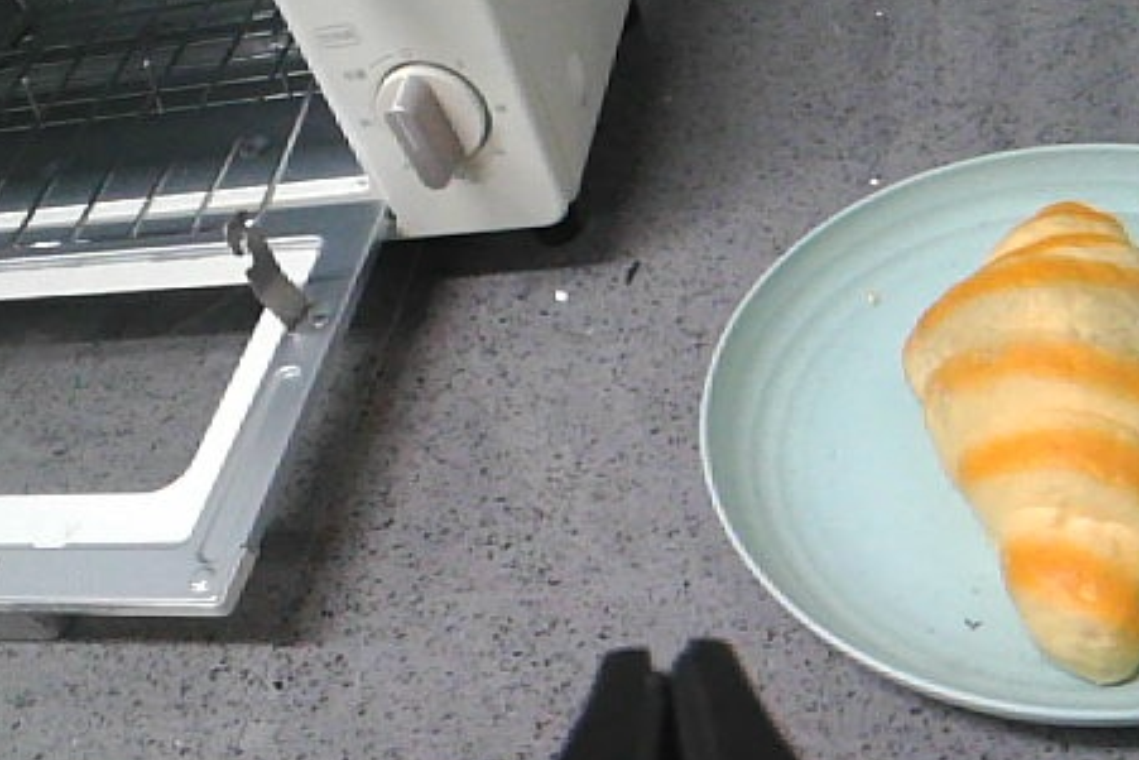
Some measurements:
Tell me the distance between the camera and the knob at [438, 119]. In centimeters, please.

38.9 centimetres.

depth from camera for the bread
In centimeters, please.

30.7 centimetres.

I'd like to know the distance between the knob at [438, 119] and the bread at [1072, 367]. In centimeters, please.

20.8 centimetres.

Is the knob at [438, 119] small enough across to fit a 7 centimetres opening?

Yep.

